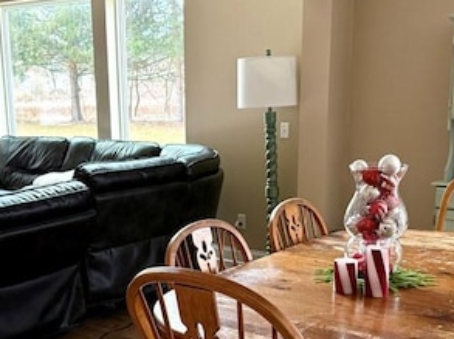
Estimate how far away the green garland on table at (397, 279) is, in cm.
222.1
